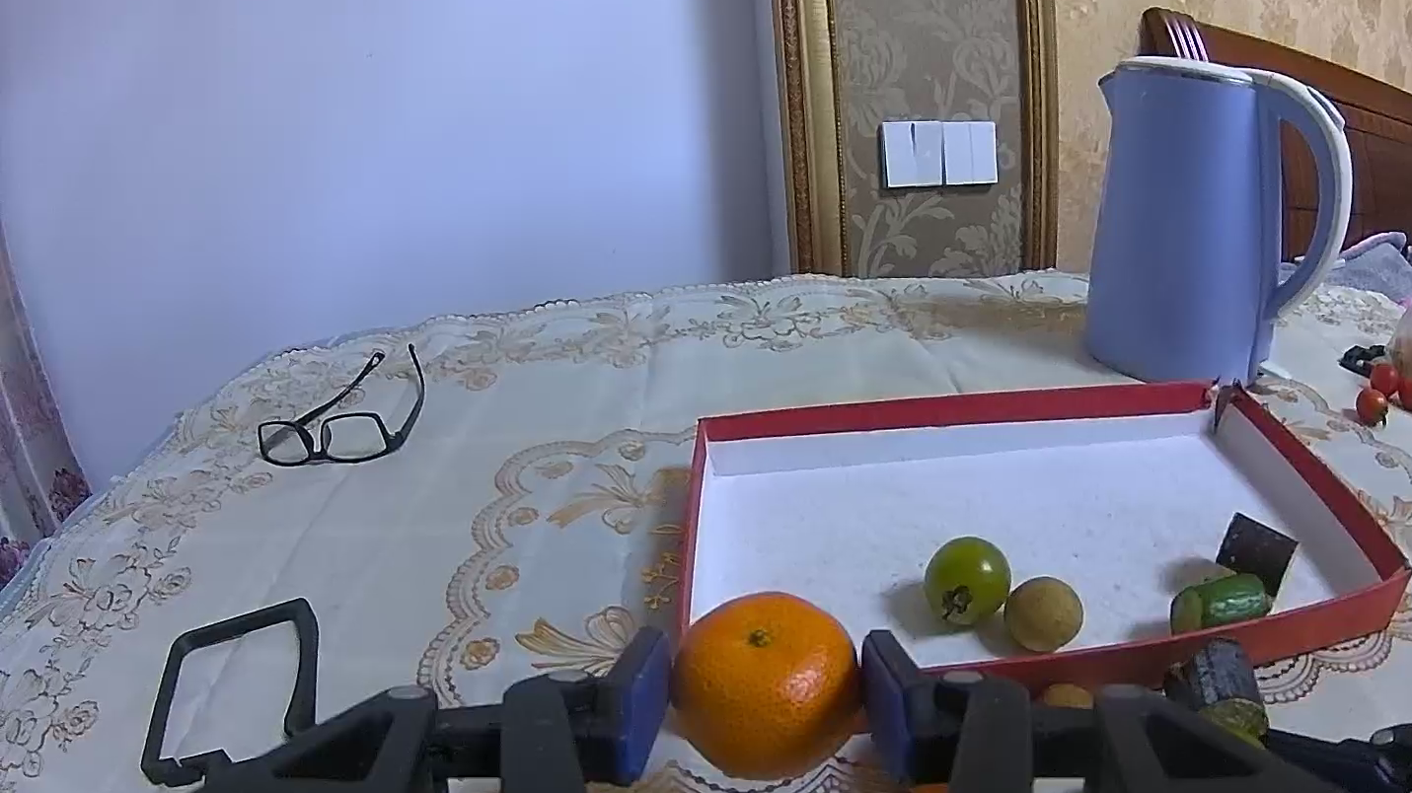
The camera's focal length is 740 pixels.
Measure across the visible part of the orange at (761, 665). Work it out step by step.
True span: about 3.8 cm
Endpoints: (752, 594), (777, 780)
Span in the image = sqrt((777 - 752)^2 + (780 - 594)^2) = 188 px
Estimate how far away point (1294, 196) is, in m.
1.004
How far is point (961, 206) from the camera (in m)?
0.950
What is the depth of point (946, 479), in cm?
37.3
